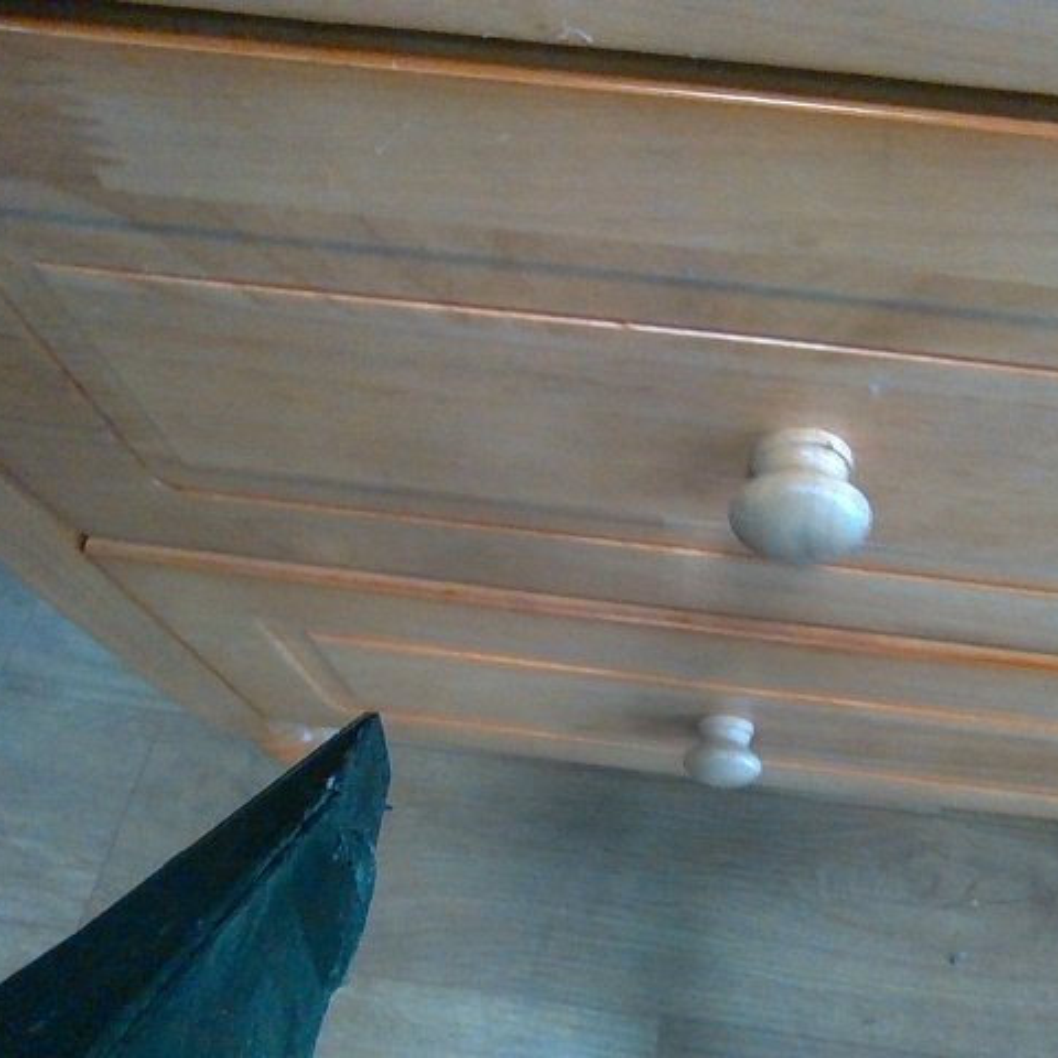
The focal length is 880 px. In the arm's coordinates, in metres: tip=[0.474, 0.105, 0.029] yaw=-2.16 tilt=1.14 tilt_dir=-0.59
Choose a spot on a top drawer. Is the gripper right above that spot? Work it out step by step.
Top drawer: at (483, 406)
Going straight down, the gripper lands at: (675, 1052)
Gap right in the picture: about -0.041 m
Gap up in the picture: about 0.075 m
Picture right, in the arm's axes = (cos(yaw), sin(yaw)) = (cos(-2.16), sin(-2.16)) = (-0.556, -0.831)
Picture up, in the arm's axes = (-sin(yaw), cos(yaw)) = (0.831, -0.556)
Move = gap right * picture right + gap up * picture up = -0.041 * (-0.556, -0.831) + 0.075 * (0.831, -0.556) = (0.085, -0.008) m
New position = tip + move = (0.474, 0.105) + (0.085, -0.008) = (0.559, 0.097) m
Length of the move = sqrt(0.085^2 + (-0.008)^2) = 0.085 m
Lined up (within 0.02 m)? 0.085 >= 0.02, so no
